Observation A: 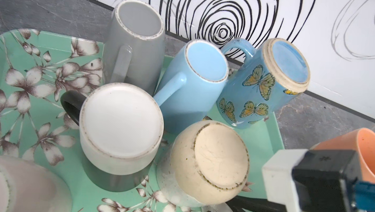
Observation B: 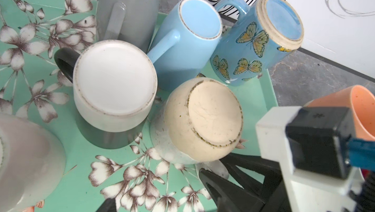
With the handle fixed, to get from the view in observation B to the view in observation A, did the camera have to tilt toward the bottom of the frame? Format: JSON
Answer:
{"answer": "no"}
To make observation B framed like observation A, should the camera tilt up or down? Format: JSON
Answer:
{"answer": "up"}
